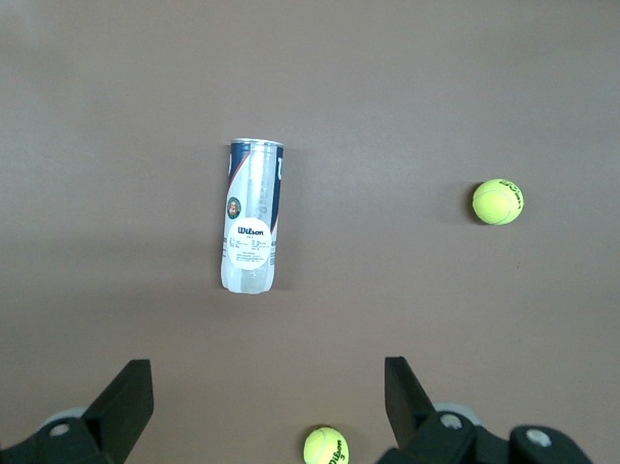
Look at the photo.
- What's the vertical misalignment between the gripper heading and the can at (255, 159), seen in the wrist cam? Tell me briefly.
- Around 97 millimeters up, I think.
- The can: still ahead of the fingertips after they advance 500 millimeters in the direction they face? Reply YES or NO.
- NO
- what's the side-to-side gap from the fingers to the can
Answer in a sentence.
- It's 38 millimeters to the left.
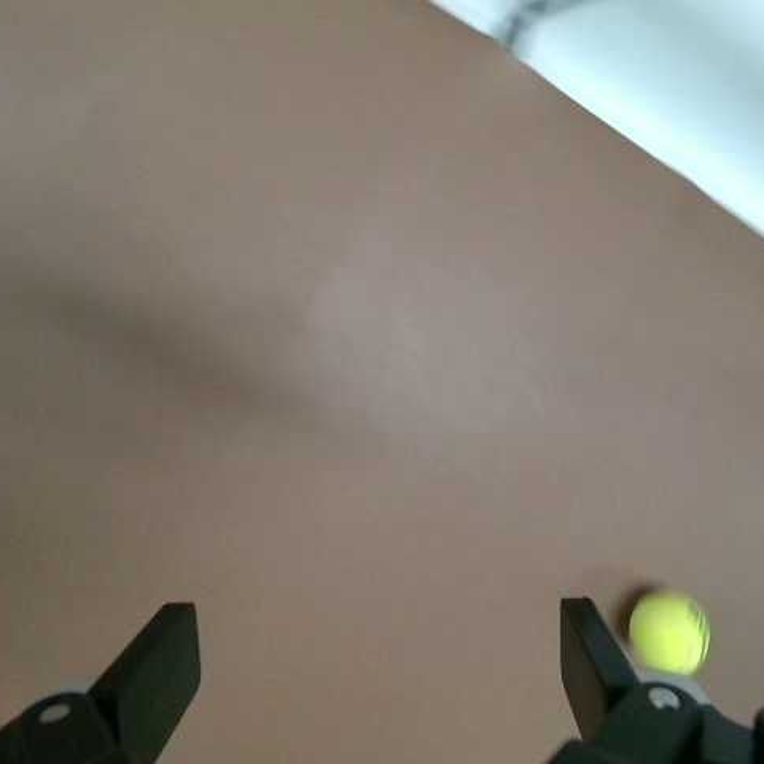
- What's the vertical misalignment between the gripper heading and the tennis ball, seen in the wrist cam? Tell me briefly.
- Around 190 millimeters down, I think.
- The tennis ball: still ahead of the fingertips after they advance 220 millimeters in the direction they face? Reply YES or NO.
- YES
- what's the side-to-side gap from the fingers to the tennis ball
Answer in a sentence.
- It's 226 millimeters to the right.
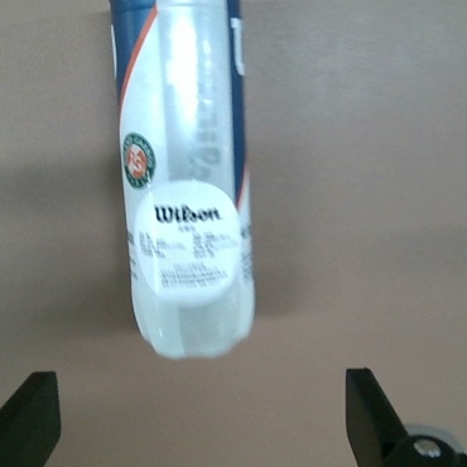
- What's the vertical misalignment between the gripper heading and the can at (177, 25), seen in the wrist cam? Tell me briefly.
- Around 137 millimeters up, I think.
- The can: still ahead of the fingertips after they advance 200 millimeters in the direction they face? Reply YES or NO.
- NO
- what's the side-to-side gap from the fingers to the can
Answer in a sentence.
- It's 17 millimeters to the left.
